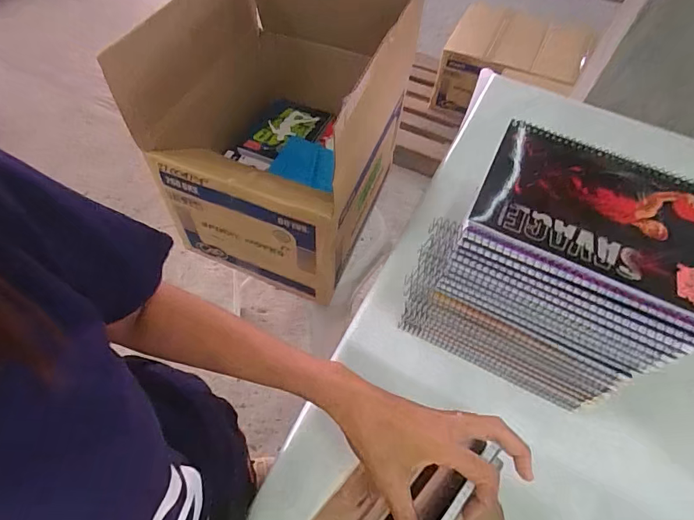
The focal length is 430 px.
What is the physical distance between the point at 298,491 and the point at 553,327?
0.305 m

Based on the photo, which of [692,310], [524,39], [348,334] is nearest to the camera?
[692,310]

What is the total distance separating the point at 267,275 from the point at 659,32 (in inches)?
31.79

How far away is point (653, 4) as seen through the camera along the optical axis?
28.12 inches

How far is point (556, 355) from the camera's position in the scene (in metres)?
0.462

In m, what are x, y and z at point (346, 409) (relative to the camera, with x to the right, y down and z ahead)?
(-0.002, 0.122, 0.371)

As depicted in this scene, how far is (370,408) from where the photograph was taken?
0.370 meters

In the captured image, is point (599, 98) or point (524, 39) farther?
point (524, 39)

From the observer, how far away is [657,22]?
0.729m

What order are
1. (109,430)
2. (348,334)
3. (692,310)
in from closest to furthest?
(109,430)
(692,310)
(348,334)

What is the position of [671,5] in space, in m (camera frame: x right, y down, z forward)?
(0.529, -0.420, 0.705)

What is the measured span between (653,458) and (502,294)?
284 millimetres

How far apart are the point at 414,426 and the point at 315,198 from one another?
1.277 feet

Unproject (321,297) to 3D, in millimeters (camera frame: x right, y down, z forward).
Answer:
(-52, 68, 820)

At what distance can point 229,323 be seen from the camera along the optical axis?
1.269 feet

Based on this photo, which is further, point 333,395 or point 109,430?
point 333,395

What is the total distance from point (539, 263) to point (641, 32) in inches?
25.48

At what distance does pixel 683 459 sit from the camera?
52.8cm

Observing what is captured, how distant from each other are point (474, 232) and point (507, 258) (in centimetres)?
3.6

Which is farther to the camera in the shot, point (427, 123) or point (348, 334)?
point (427, 123)

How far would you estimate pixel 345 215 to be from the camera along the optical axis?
2.209 ft

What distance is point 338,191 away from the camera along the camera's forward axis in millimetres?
569

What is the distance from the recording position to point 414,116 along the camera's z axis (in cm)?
166.2
